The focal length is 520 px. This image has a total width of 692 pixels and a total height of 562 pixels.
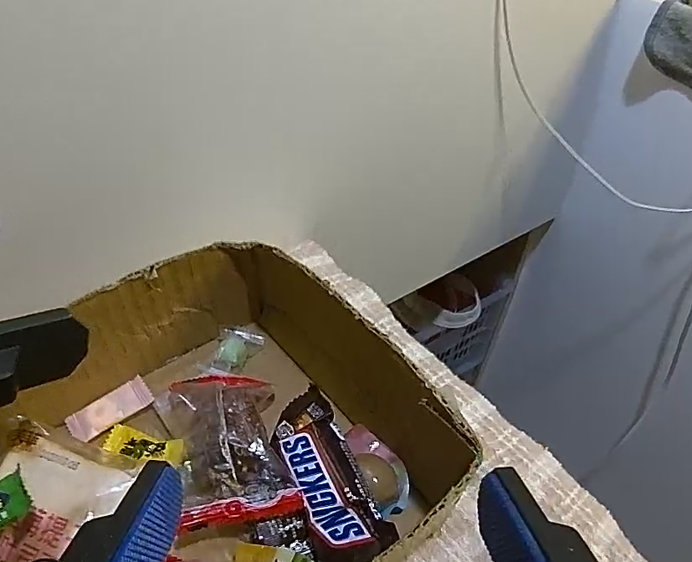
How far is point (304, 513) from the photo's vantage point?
18.7 cm

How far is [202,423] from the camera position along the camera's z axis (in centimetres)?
21.6

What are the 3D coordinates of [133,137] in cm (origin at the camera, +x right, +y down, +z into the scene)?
(-10.9, -7.7, 24.5)

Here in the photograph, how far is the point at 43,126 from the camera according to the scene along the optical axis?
0.208 meters

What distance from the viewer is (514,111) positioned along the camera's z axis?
44.2cm

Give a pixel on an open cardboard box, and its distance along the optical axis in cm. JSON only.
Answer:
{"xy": [407, 389], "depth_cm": 20.5}

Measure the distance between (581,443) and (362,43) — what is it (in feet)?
2.231

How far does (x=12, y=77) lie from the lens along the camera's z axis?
183mm

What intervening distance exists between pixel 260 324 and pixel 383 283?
207 mm

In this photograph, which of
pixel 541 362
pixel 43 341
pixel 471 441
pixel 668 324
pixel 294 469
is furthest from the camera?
pixel 541 362

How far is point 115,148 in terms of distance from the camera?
0.242 m

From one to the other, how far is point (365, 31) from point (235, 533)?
0.945ft

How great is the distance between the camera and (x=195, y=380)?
9.59 inches

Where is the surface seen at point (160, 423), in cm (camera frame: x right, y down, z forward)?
(-9.3, 7.0, 23.8)

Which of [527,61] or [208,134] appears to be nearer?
[208,134]

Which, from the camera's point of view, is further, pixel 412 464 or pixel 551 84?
pixel 551 84

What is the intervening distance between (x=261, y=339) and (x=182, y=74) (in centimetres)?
14.9

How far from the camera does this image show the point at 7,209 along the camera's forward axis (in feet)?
0.710
